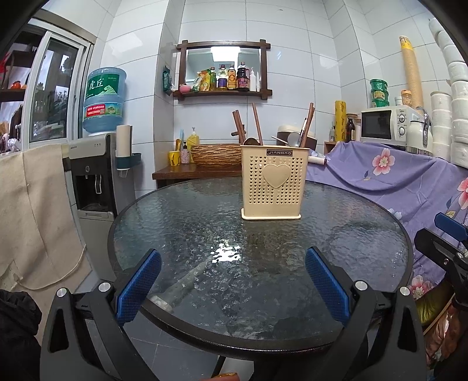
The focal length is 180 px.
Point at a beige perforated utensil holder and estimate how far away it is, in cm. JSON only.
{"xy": [273, 171], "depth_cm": 34.9}
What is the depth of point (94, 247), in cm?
85.6
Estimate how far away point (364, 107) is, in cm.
98.2
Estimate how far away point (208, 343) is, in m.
0.12
